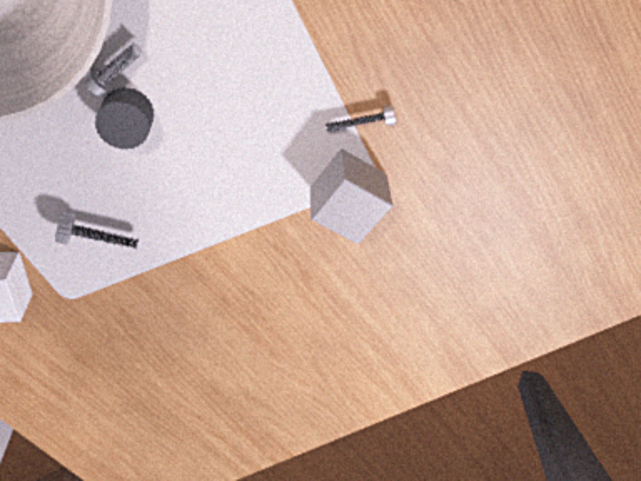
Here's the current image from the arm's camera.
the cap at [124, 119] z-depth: 38 cm.
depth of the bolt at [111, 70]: 37 cm.
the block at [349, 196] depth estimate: 39 cm.
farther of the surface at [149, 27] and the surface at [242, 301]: The surface at [242, 301].
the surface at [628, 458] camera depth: 212 cm.
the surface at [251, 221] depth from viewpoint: 44 cm.
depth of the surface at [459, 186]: 43 cm.
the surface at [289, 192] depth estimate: 43 cm.
